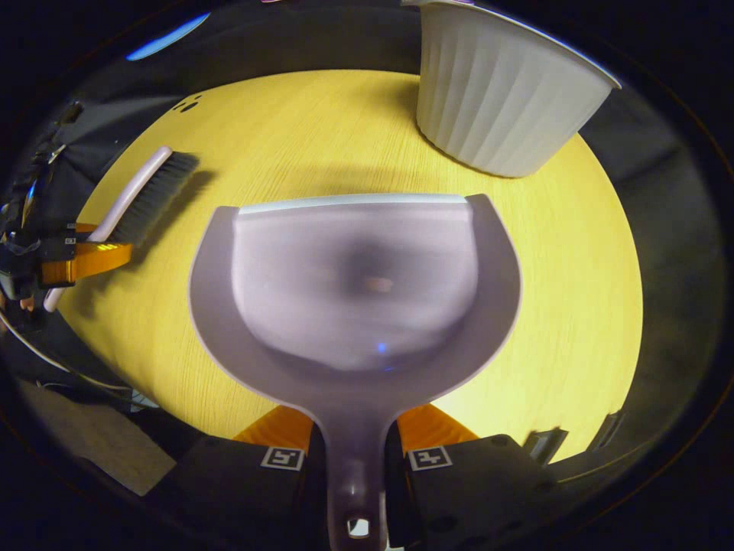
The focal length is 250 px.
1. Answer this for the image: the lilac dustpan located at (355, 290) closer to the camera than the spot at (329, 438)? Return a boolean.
false
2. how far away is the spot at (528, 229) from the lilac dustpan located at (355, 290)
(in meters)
0.195
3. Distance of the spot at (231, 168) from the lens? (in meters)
0.237
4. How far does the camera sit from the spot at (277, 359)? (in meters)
0.141
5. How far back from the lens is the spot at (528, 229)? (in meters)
0.211
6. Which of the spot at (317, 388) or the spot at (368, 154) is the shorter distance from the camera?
spot at (317, 388)
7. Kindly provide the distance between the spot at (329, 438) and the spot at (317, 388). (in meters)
0.043
